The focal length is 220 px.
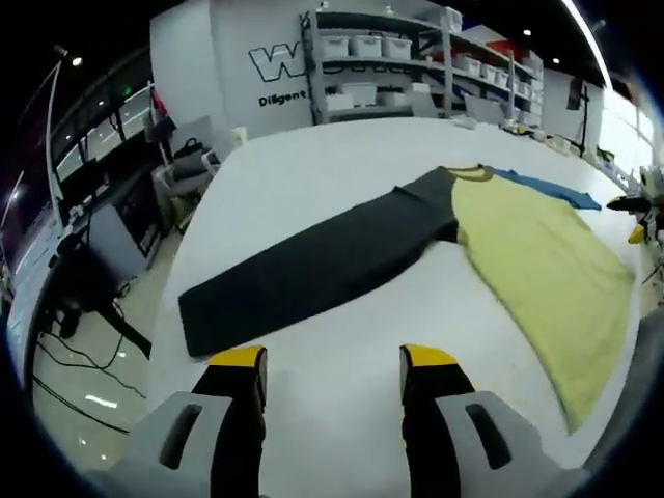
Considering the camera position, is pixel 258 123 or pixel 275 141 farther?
pixel 258 123

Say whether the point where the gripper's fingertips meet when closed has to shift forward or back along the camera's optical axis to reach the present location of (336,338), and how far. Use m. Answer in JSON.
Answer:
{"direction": "forward", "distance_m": 0.034}

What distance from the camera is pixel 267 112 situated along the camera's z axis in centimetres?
203.9

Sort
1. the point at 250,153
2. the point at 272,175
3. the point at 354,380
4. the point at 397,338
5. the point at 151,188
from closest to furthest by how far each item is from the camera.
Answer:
1. the point at 354,380
2. the point at 397,338
3. the point at 272,175
4. the point at 250,153
5. the point at 151,188

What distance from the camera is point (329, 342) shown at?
0.514ft

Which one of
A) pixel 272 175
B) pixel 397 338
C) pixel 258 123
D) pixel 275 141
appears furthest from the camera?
pixel 258 123

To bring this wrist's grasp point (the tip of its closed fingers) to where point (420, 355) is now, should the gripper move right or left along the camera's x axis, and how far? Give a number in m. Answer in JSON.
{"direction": "right", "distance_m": 0.043}

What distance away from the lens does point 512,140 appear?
71.1 centimetres

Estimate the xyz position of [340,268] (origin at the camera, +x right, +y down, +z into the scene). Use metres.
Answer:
(0.004, 0.018, 0.209)

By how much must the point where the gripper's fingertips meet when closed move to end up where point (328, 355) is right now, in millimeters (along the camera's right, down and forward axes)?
(-3, 28, 24)

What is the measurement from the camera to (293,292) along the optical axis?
193 mm

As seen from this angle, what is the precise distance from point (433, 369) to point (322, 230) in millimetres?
204

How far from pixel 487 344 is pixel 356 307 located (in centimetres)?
11.6

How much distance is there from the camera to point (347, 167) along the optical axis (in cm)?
41.8

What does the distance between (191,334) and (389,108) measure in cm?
241.8

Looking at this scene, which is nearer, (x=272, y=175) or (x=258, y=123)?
(x=272, y=175)

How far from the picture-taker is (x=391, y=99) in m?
1.964

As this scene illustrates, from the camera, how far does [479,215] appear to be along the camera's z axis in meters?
0.253

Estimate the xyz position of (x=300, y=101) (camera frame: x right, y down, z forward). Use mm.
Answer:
(-409, -1675, 2078)

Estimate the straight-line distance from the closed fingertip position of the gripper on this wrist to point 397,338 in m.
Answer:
0.059

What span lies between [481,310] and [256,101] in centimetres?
263.3

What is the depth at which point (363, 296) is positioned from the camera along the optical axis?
18.7 centimetres

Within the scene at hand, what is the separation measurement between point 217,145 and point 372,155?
2116 mm

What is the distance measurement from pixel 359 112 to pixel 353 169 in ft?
6.005

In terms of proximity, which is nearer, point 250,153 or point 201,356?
point 201,356

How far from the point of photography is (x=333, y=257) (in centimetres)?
22.1

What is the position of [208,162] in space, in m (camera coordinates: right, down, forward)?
(-0.997, -0.671, 1.410)
